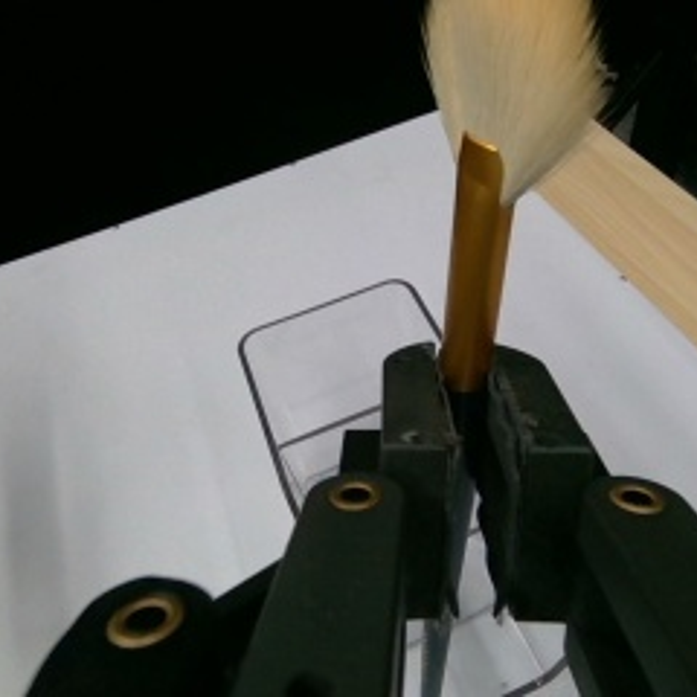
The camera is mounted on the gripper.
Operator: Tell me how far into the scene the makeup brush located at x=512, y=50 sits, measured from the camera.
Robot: Approximately 7.8 centimetres.
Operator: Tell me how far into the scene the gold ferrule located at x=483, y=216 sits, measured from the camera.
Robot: Approximately 8.4 centimetres.
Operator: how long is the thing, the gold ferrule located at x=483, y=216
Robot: I'd guess 3.6 centimetres.
